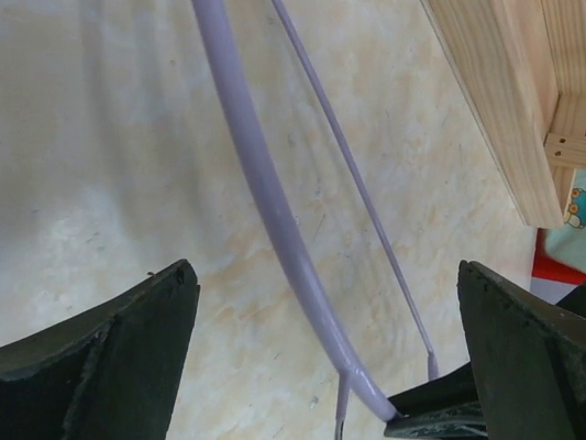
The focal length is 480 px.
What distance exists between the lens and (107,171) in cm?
18.5

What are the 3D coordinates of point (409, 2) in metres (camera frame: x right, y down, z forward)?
(0.085, -0.158, 0.336)

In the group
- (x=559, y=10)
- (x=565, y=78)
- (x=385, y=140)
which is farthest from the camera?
(x=565, y=78)

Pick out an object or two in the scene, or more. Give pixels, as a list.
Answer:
- purple hanger [254,162]

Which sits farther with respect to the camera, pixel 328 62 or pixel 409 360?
pixel 409 360

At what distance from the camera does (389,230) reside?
36.4 cm

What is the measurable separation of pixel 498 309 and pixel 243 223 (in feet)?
0.51

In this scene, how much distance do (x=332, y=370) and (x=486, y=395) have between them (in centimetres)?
22.3

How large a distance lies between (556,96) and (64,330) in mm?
790

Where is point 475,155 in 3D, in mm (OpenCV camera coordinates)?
(193, -68, 486)

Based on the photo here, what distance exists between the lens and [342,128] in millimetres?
297

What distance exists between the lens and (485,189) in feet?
1.71

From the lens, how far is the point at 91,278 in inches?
7.40

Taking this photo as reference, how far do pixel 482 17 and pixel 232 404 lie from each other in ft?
1.02

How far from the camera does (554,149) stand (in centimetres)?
67.3

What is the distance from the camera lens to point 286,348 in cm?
28.8

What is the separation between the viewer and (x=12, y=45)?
15.5cm

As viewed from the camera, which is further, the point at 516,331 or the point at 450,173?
the point at 450,173
